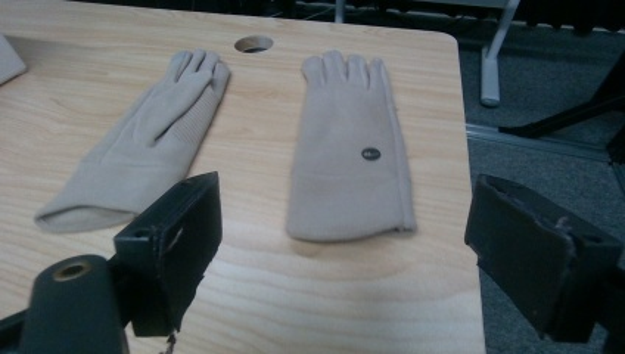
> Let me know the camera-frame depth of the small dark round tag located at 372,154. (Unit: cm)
It's roughly 24.8cm from the lens.
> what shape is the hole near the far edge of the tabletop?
round
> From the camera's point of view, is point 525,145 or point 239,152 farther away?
My answer is point 525,145.
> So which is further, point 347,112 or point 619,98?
Point 619,98 is the more distant one.
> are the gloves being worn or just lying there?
They're empty and lying flat, not worn by anyone.
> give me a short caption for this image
Two beige gloves on a light wood table
